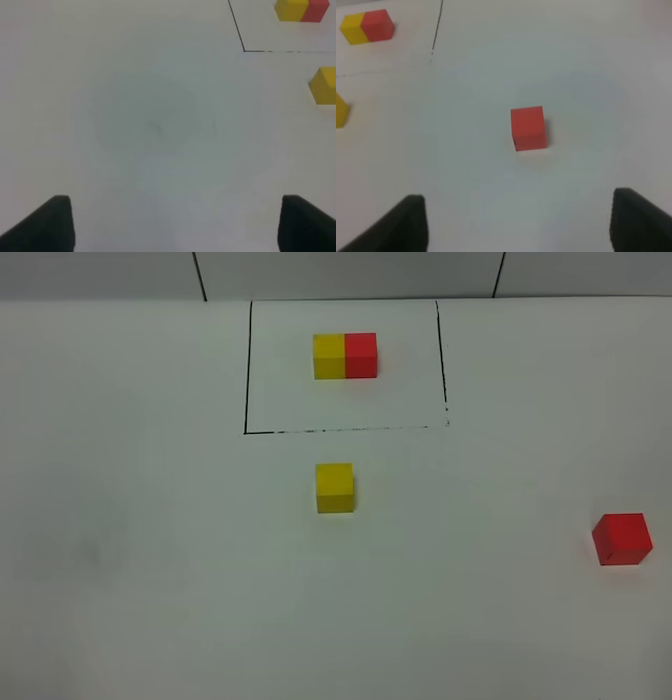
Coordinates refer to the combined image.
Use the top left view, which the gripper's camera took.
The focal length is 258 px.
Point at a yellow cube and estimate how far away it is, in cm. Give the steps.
Location: (323, 85)
Edges: (322, 67), (322, 104)
Span in the image = 104 - 67 = 37 px
Actual span ≈ 4.6 cm
Distance = focal length × actual span / span in the image = 258 × 4.6 / 37 = 32.1 cm
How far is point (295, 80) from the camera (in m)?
0.345
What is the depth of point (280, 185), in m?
0.263
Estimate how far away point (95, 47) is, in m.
0.363
